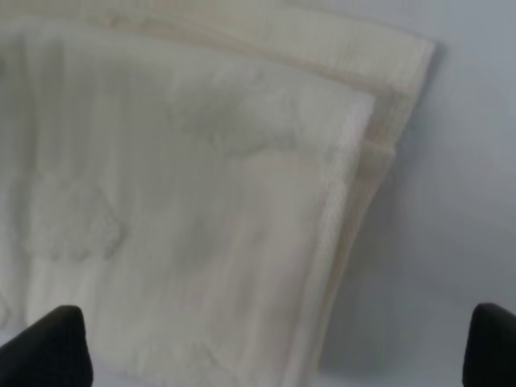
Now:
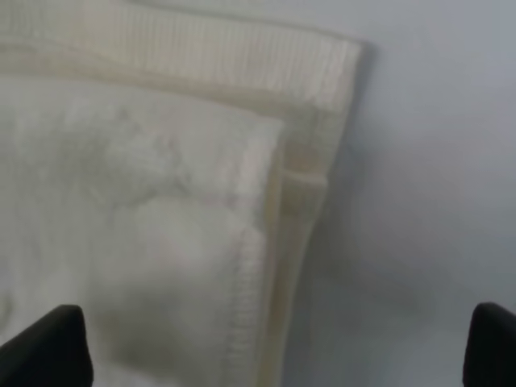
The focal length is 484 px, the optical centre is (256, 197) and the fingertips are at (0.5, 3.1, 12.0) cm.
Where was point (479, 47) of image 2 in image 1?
out of view
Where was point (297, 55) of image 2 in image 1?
[386, 47]
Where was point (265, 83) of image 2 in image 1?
[358, 67]
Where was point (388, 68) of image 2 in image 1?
[454, 64]
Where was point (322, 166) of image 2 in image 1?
[392, 139]
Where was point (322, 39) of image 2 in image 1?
[407, 36]
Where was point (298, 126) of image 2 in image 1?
[380, 104]
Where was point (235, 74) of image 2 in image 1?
[336, 58]
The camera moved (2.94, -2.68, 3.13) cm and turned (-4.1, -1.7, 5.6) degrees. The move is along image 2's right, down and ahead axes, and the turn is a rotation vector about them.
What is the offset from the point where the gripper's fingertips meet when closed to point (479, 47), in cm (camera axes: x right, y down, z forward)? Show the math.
Match in image 1: out of view, so can't triangulate
Estimated depth ≈ 10.5 cm
Right of the camera = (x - centre x) · depth / focal length = (479 - 256) · 10.5 / 484 = 4.8 cm
Down from the camera = (y - centre y) · depth / focal length = (47 - 197) · 10.5 / 484 = -3.3 cm
From the fingertips = (right, down, depth) - fingertips = (4.8, -3.3, 10.5) - (0.5, 3.1, 12.0) = (4.3, -6.4, -1.5) cm
Would closing now pinch that exact spot? no
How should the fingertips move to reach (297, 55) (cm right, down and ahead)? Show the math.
Match in image 1: (386, 47)
Lens distortion: small
Without the rotation = (386, 47) rotated by (4.1, 1.7, -5.6) degrees = (388, -7)
Disparity in x = 388 - 297 = 91 px
Pixels from centre = 388 - 256 = 132 px
Depth = (focal length · move right - pixels from centre · move ahead) / disparity = (484 · 2.94 - 132 · 3.13) / 91 = (1422.96 - 413.16) / 91 = 1009.8 / 91 = 11.1 cm
Right of the camera = (x - centre x) · depth / focal length = (297 - 256) · 11.1 / 484 = 0.9 cm
Down from the camera = (y - centre y) · depth / focal length = (55 - 197) · 11.1 / 484 = -3.3 cm
From the fingertips = (right, down, depth) - fingertips = (0.9, -3.3, 11.1) - (0.5, 3.1, 12.0) = (0.4, -6.4, -0.9) cm
Would closing now pinch that exact spot? no
